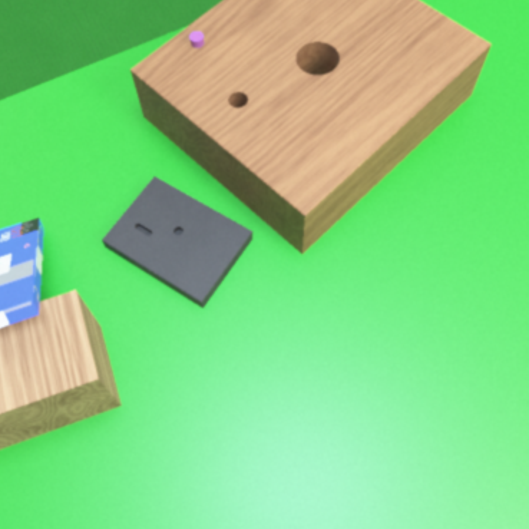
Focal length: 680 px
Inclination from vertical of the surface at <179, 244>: 90 deg
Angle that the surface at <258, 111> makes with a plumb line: 90 deg
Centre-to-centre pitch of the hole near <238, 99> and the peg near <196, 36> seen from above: 6 centimetres
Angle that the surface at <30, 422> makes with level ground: 90 deg
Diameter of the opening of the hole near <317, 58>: 3 centimetres
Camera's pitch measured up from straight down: 24 deg
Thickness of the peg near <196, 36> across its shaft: 1 centimetre
